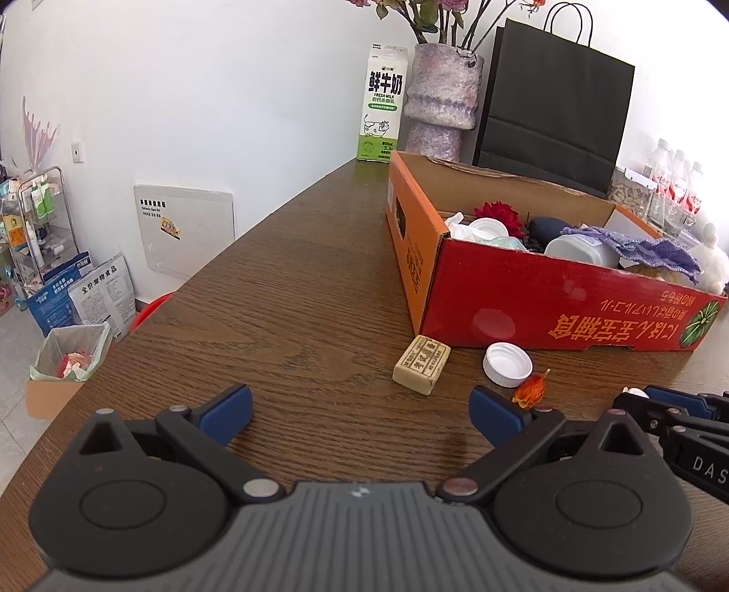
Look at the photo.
In this picture, how far from the camera is the red cardboard box at (570, 315)? approximately 0.185 m
Work out how much farther the black paper bag at (554, 105) lies from the camera than the beige wrapped block at (422, 364) does. approximately 0.267 m
What is the depth value of the lined bin at (73, 357)? approximately 0.686 m
